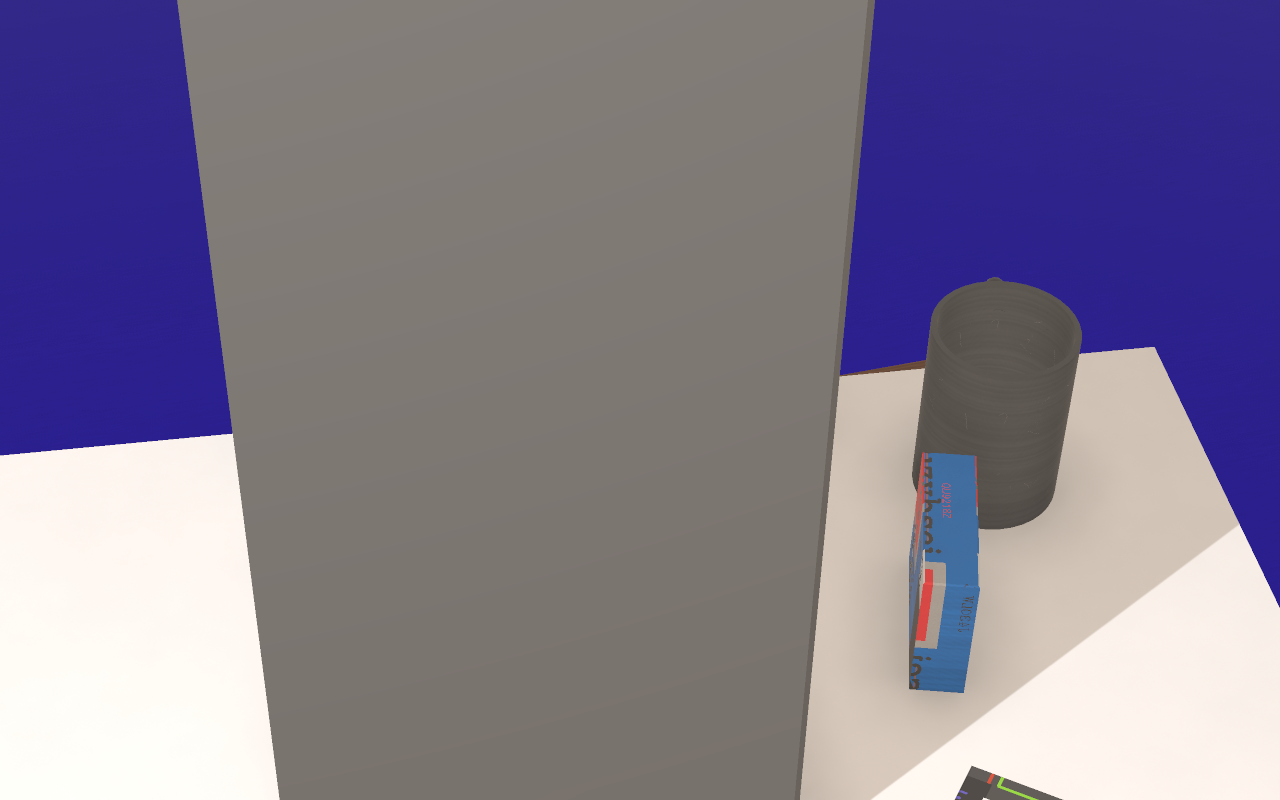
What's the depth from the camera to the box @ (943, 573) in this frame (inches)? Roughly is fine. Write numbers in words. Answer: Forty-four inches.
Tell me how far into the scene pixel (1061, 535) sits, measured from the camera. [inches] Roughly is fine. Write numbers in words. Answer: Forty-nine inches.
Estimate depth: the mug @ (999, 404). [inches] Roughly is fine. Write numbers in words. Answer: Forty-seven inches.
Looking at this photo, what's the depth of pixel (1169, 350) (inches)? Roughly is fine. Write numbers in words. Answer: One hundred seven inches.
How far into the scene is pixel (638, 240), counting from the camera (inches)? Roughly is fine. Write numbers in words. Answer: Thirty-three inches.
